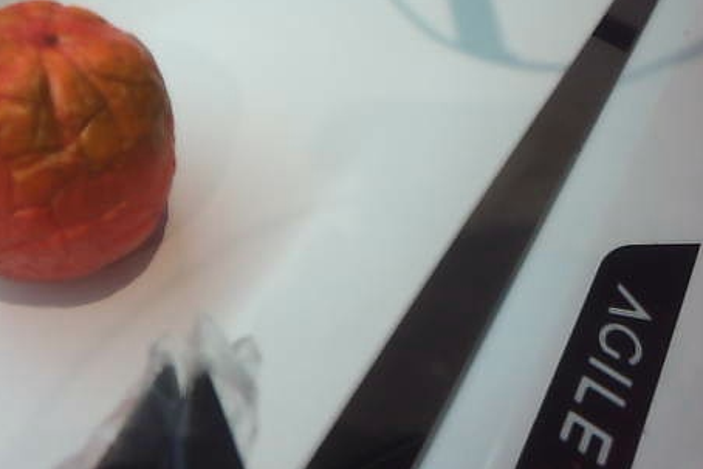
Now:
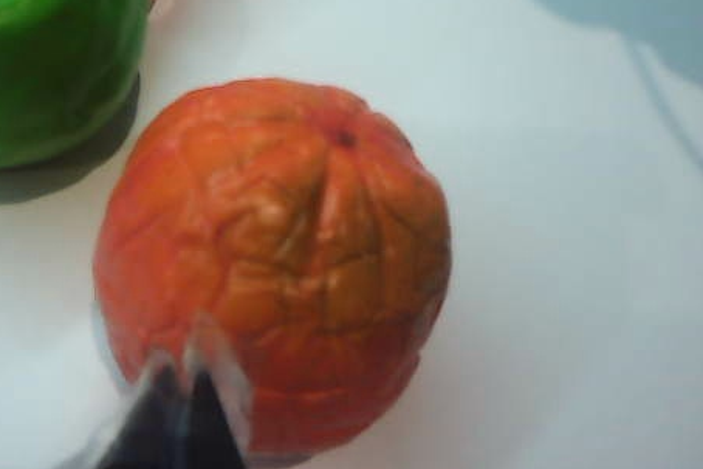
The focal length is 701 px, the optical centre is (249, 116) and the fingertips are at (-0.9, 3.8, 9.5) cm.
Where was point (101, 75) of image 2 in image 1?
out of view
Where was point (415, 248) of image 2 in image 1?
[130, 91]
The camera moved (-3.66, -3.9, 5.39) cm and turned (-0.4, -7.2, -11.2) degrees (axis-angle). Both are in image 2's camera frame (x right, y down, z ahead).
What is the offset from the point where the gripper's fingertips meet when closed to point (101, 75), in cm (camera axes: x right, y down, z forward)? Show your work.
Match in image 1: out of view, so can't triangulate
Depth by eye ≈ 16.1 cm
Right of the camera = (x - centre x) × depth / focal length = (101 - 249) × 16.1 / 701 = -3.4 cm
Down from the camera = (y - centre y) × depth / focal length = (75 - 116) × 16.1 / 701 = -0.9 cm
Offset = (right, down, depth) - fingertips = (-3.4, -0.9, 16.1) - (-0.9, 3.8, 9.5) = (-2.5, -4.7, 6.6) cm
Would the fingertips close on that exact spot? no
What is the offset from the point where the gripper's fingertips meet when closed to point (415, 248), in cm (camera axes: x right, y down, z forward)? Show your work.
Match in image 1: (130, 91)
Lens distortion: small
With the camera's turn undone = (130, 91) rotated by (0.4, 7.2, 11.2) degrees = (226, 73)
Parallax in x = 226 - 415 = -189 px
Pixels from centre = 226 - 249 = -23 px
Depth = (focal length × move right - pixels from centre × move ahead) / parallax = (701 × (-3.66) - (-23) × 5.39) / (-189) = (-2565.66 - (-123.97)) / (-189) = -2441.69 / (-189) = 12.9 cm
Right of the camera = (x - centre x) × depth / focal length = (415 - 249) × 12.9 / 701 = 3.1 cm
Down from the camera = (y - centre y) × depth / focal length = (248 - 116) × 12.9 / 701 = 2.4 cm
Offset = (right, down, depth) - fingertips = (3.1, 2.4, 12.9) - (-0.9, 3.8, 9.5) = (4.0, -1.4, 3.4) cm
Would the fingertips close on that exact spot? no
